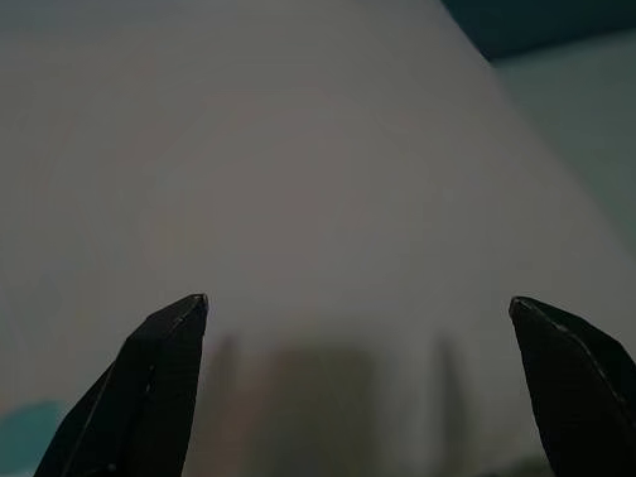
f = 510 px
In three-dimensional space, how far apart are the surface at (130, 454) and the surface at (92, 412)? 0.9 centimeters
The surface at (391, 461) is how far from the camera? 15.8 centimeters
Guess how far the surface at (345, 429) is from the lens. 15.9 centimeters
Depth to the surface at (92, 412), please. 7.3 centimeters
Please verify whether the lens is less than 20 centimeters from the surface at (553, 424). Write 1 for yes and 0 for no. 1
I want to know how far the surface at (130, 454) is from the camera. 6.9 centimeters
